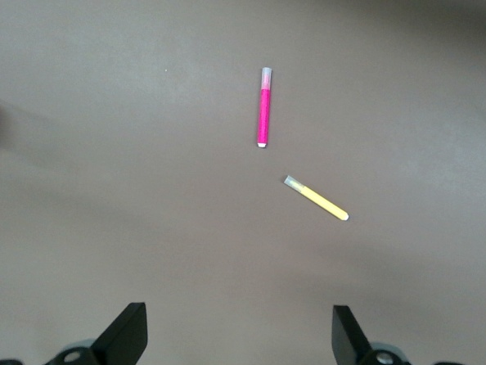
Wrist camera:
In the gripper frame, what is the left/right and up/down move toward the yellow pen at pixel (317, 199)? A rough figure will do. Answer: right: 11cm, then up: 1cm
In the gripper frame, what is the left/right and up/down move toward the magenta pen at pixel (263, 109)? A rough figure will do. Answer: right: 1cm, then up: 17cm
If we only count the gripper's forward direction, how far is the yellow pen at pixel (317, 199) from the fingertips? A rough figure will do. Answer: 41cm
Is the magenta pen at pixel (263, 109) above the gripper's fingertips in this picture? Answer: yes
